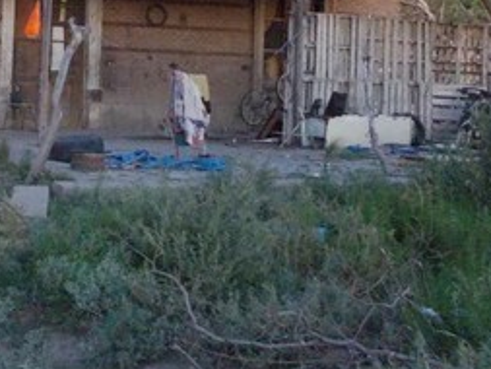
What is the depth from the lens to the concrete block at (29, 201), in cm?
792.2
